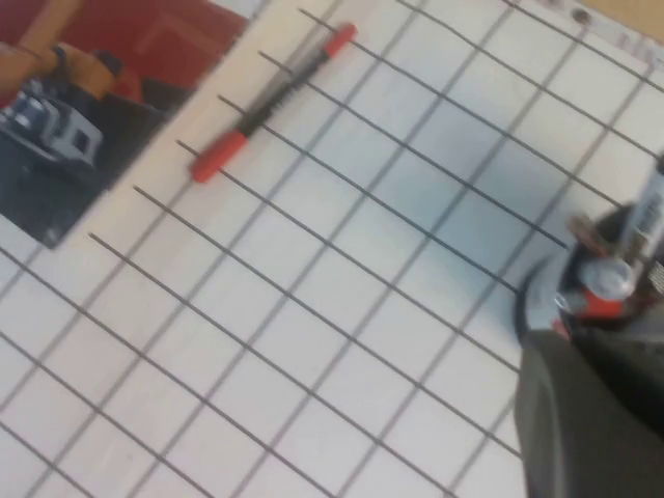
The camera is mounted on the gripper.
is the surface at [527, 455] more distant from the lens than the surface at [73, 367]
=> No.
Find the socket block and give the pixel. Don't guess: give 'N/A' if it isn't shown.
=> N/A
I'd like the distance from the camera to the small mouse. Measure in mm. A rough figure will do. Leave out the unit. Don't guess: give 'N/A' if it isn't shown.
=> N/A
